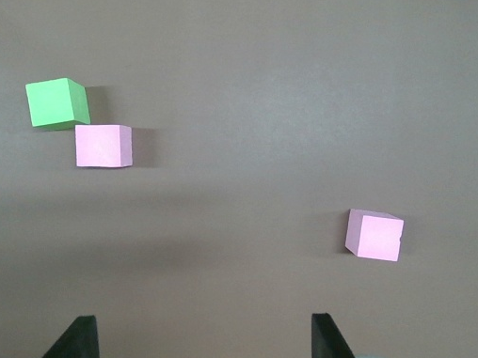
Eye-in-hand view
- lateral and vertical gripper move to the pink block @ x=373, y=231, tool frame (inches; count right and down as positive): (9, 2)
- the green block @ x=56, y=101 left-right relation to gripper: left
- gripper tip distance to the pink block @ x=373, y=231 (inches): 16
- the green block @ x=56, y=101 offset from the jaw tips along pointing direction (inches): 14
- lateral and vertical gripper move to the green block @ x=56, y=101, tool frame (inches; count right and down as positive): (-9, -5)
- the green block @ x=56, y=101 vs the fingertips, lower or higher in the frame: higher
